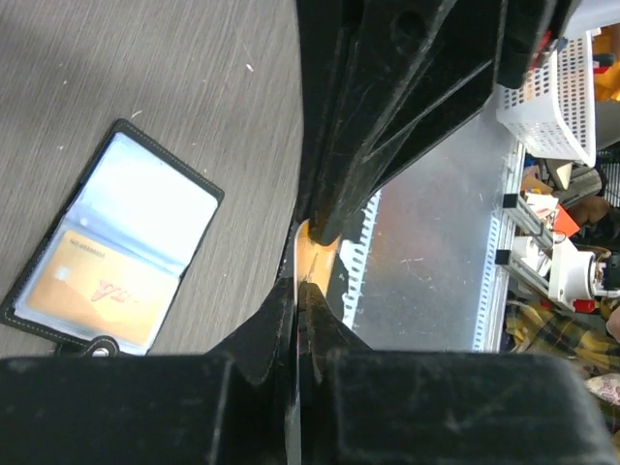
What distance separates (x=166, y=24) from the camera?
33.2 centimetres

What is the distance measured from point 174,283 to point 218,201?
0.08 m

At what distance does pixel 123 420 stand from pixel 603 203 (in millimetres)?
3375

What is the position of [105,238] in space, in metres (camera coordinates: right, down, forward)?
(-0.145, 0.004, 0.292)

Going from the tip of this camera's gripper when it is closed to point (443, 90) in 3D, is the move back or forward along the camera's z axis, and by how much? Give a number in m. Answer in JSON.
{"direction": "back", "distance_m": 0.022}

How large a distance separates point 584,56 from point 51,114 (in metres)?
0.97

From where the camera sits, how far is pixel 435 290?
63.8 cm

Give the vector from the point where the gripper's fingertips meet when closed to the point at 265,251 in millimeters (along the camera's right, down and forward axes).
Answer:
(-37, 0, 259)

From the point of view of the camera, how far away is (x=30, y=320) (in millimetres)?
264

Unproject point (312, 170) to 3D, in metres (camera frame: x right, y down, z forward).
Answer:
(0.001, -0.020, 0.132)

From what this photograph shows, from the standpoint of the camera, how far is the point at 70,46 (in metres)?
0.28

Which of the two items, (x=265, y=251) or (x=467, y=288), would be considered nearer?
(x=265, y=251)

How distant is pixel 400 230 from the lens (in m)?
0.57

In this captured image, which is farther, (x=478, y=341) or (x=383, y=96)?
(x=478, y=341)

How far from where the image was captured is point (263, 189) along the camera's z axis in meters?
0.41

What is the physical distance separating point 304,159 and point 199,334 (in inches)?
10.48

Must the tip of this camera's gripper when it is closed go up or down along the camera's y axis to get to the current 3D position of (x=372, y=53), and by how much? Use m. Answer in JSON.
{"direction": "up", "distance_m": 0.061}

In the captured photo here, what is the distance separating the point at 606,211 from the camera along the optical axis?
2737 millimetres

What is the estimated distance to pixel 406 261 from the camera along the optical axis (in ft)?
1.91

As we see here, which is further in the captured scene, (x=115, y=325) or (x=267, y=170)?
(x=267, y=170)

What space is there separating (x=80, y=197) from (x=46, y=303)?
2.90 inches

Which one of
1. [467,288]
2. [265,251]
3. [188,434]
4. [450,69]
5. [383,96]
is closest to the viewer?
[188,434]

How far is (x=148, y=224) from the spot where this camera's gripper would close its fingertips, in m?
0.20

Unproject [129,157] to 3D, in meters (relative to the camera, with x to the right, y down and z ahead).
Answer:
(-0.133, -0.055, 0.303)

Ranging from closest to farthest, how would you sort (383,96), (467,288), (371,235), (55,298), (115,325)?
(383,96)
(55,298)
(115,325)
(371,235)
(467,288)

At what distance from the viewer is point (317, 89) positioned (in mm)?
117

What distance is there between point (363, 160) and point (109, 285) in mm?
237
